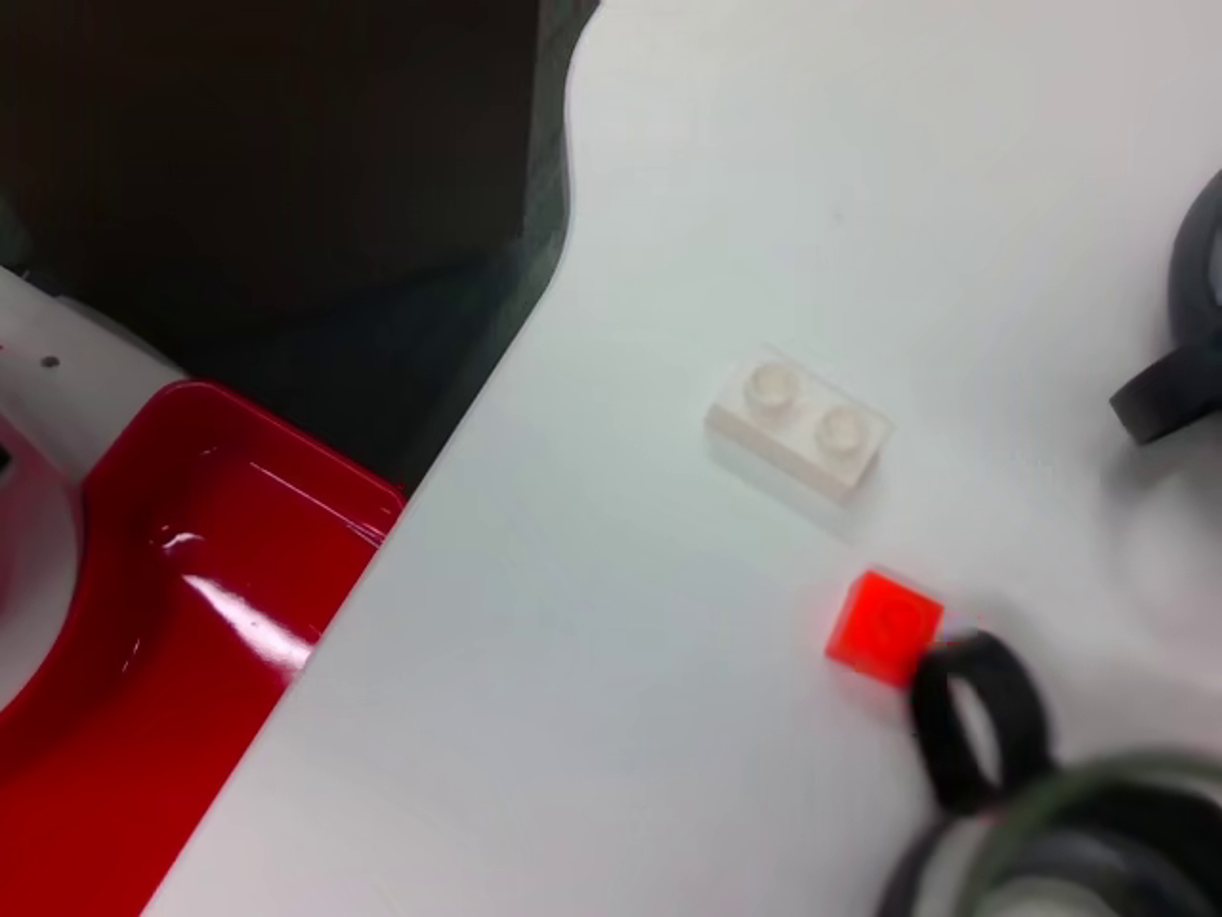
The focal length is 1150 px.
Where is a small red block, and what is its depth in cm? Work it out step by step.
Location: (879, 623)
Edges: (861, 674), (906, 585)
Size in pixels = sqrt((906 - 861)**2 + (674 - 585)**2) = 100 px
Physical size ~ 1.8 cm
Depth = focal length * physical size / size in pixels = 1150 * 1.8 / 100 = 20.7 cm
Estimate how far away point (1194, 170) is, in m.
0.257
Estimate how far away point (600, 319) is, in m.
0.232
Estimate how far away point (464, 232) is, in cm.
96.9
